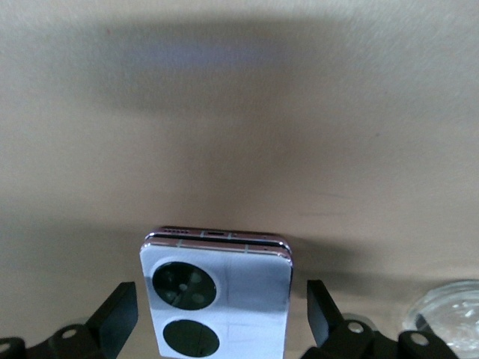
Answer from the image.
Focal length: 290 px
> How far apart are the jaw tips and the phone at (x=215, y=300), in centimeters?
1.5 centimeters
